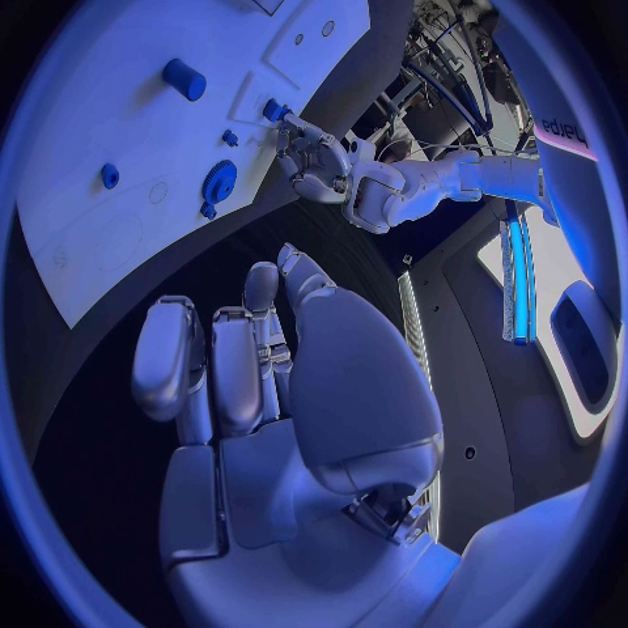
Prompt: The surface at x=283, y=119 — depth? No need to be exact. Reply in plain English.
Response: Close to 216 mm.

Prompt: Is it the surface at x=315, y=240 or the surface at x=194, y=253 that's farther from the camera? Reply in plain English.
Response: The surface at x=315, y=240 is farther.

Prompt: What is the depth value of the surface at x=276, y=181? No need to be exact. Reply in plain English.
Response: Around 432 mm.

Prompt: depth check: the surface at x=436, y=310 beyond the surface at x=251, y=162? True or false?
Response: true

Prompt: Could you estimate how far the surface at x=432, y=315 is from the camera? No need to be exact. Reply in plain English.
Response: Close to 1849 mm.

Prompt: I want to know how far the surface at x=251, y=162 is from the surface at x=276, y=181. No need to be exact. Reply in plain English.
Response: It's about 184 mm.

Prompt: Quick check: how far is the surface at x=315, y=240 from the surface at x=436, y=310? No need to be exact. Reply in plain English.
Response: Around 1620 mm, point to point.

